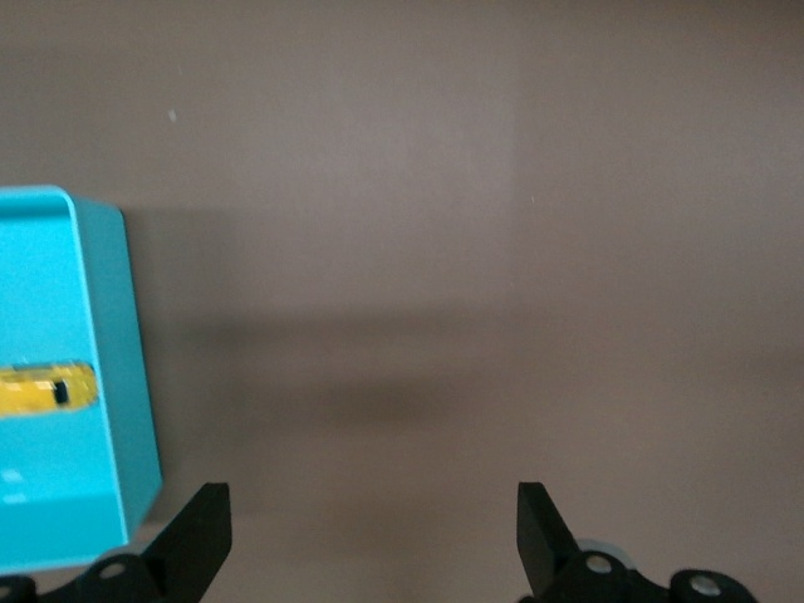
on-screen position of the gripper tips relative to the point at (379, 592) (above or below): above
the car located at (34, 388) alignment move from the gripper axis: left by 13.1 inches, down by 1.5 inches
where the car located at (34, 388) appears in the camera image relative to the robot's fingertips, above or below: above
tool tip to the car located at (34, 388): 17.1 inches
